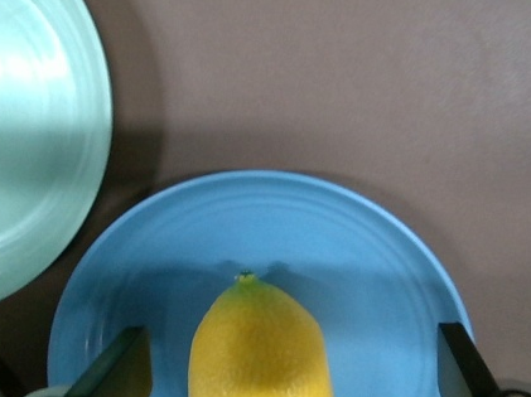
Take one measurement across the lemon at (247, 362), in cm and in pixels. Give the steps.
Real size ≈ 5.5 cm
Edge pixels: (189, 362), (327, 362)
Apparent size = 327 - 189 = 138 px
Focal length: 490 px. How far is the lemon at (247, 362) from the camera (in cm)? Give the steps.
Depth = focal length × real size / apparent size = 490 × 5.5 / 138 = 19.5 cm
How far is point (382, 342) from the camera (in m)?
0.234
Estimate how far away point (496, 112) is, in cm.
23.1
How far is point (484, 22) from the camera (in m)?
0.228
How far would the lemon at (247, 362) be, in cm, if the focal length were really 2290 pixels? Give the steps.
Depth = focal length × real size / apparent size = 2290 × 5.5 / 138 = 91.3 cm
